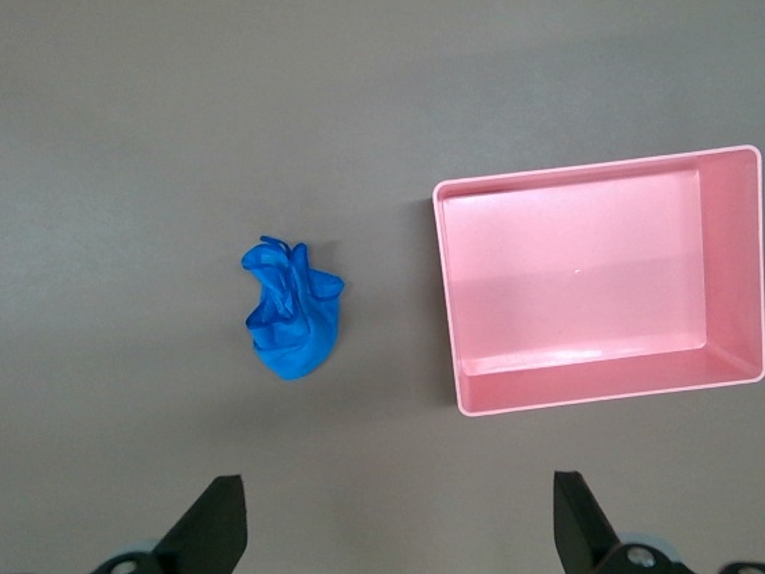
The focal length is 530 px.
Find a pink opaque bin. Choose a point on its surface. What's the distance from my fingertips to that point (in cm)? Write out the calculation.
Where the fingertips would meet: pixel (399, 482), depth ≈ 16.4 cm
Pink opaque bin: pixel (600, 280), depth ≈ 61.7 cm
Forward = object depth − fingertip depth = 61.7 − 16.4 = 45.3 cm
Right of the fingertips ≈ 20.7 cm
Down from the fingertips ≈ -7.4 cm
Total distance = √(forward² + right² + down²) = √(45.3² + 20.7² + (-7.4)²) = 50.4 cm
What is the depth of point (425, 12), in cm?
57.2
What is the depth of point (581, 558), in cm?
12.1
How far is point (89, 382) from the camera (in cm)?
63.9
